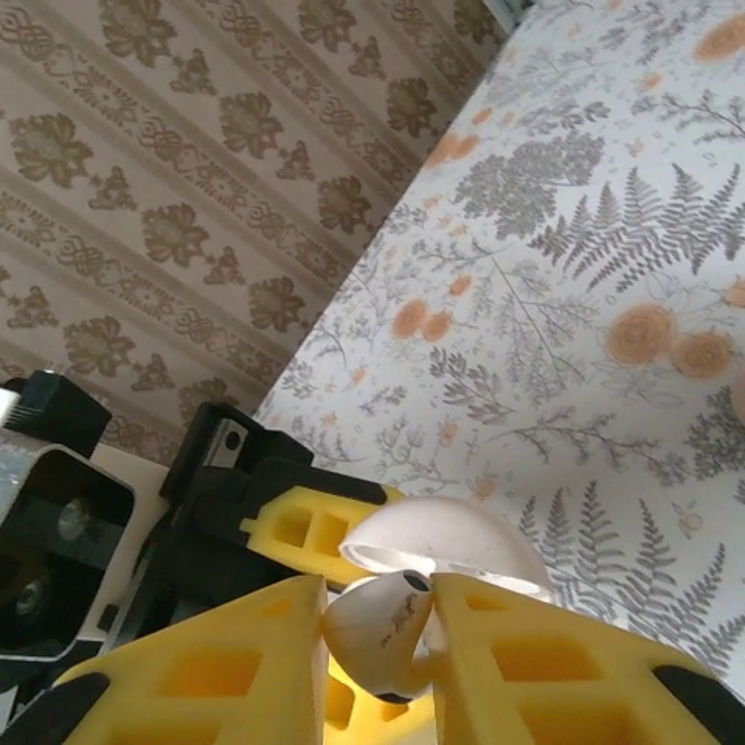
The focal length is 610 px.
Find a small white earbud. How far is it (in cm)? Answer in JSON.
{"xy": [374, 624], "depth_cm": 8.0}
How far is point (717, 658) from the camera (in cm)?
24.8
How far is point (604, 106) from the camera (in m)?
0.478
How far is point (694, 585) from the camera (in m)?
0.268
